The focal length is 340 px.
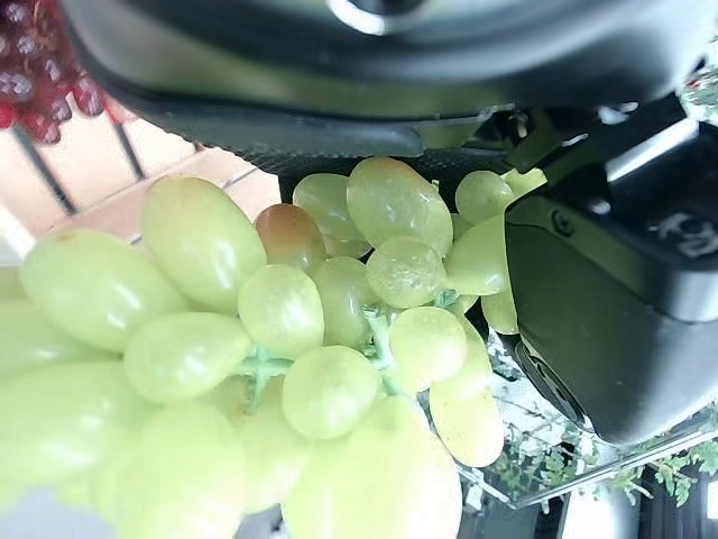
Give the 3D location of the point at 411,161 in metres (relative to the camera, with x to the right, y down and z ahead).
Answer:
(0.008, -0.031, 0.089)

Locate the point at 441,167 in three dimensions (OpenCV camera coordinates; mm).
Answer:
(17, -31, 95)

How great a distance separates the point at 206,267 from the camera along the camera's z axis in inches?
2.77

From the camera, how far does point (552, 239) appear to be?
65mm

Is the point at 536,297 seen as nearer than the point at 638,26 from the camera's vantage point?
No

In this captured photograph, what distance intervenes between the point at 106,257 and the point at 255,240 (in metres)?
0.027

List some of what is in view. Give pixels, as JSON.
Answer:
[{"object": "grapes", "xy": [281, 337]}]

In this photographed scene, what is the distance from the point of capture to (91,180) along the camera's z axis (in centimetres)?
32.1

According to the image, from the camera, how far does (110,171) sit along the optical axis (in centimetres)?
33.3

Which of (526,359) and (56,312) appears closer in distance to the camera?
(56,312)

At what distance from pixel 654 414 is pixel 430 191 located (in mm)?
67

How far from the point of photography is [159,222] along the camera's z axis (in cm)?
6.9

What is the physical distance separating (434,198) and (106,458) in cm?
8.8

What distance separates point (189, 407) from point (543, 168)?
0.266 feet

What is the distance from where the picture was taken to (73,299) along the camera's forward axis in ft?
0.201

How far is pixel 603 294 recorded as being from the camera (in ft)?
0.201

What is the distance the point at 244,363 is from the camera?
0.075 metres

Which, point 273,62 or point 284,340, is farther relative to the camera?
point 284,340
